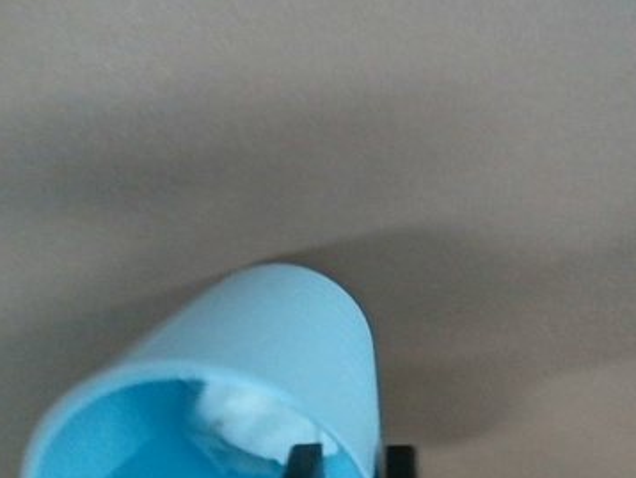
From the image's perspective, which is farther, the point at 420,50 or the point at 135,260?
the point at 135,260

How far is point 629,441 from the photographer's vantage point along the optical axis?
0.714 feet

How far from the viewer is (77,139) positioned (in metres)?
0.213

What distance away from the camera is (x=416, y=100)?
192 millimetres

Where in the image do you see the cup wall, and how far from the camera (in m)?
(270, 349), 0.156 m

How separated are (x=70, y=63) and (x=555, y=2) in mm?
137

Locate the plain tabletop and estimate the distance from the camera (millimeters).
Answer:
(624, 66), 178 millimeters

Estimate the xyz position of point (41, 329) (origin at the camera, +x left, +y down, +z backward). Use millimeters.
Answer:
(90, 30, -238)

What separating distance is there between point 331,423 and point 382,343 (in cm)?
7.8

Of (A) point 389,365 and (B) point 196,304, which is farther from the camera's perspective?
(A) point 389,365

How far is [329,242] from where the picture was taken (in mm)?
209

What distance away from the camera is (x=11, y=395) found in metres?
0.249

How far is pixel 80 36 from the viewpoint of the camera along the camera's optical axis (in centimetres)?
20.2

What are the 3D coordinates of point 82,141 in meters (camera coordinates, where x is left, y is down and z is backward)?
(0.069, -0.029, -0.213)

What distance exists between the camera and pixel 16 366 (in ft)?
0.802

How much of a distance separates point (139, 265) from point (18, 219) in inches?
1.58

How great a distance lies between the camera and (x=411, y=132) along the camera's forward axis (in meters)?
0.195

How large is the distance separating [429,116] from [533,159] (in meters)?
0.033
